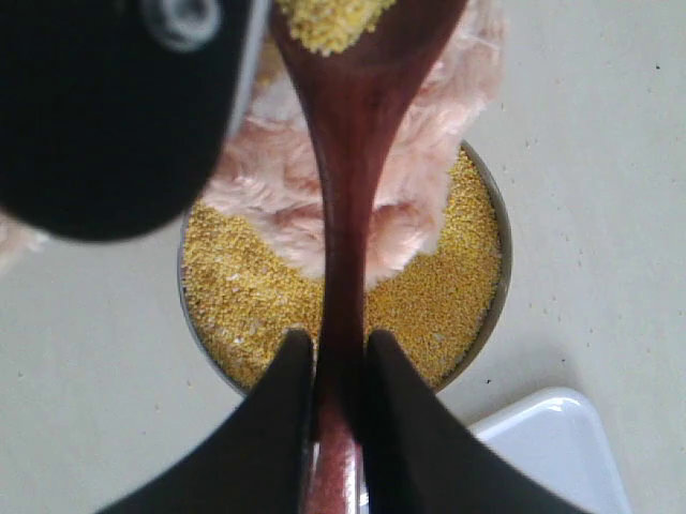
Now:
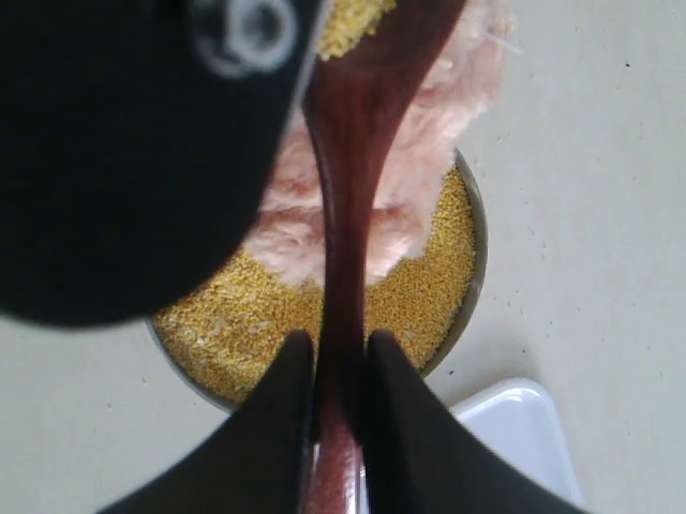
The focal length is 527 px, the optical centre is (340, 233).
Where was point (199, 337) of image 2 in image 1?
[236, 337]
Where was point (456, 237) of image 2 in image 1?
[481, 240]
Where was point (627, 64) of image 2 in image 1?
[657, 67]
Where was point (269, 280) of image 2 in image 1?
[300, 283]
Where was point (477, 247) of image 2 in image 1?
[503, 250]
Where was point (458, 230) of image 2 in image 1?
[483, 233]
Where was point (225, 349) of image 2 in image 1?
[260, 349]
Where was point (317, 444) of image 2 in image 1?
moved
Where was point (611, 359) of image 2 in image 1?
[658, 368]
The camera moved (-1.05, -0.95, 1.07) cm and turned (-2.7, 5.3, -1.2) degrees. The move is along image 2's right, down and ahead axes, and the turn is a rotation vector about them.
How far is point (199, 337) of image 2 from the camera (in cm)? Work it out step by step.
Same point in image 1: (236, 337)
Lens distortion: small
Corrected for the turn = (236, 337) rotated by (2.7, -5.3, 1.2) degrees = (183, 311)
Disparity in y = 311 − 337 = -26 px
Pixels from centre = 311 − 233 = 78 px
Depth = (focal length × move down − pixels from centre × move ahead) / disparity = (527 × (-0.95) − 78 × 1.07) / (-26) = (-500.65 − 83.46) / (-26) = -584.11 / (-26) = 22.5 cm
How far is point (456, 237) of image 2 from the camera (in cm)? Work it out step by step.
Same point in image 1: (481, 240)
Lens distortion: small
Corrected for the turn = (481, 240) rotated by (2.7, -5.3, 1.2) degrees = (430, 218)
Disparity in x = 430 − 456 = -26 px
Pixels from centre = 430 − 340 = 90 px
Depth = (focal length × move right − pixels from centre × move ahead) / disparity = (527 × (-1.05) − 90 × 1.07) / (-26) = (-553.35 − 96.3) / (-26) = -649.65 / (-26) = 25.0 cm
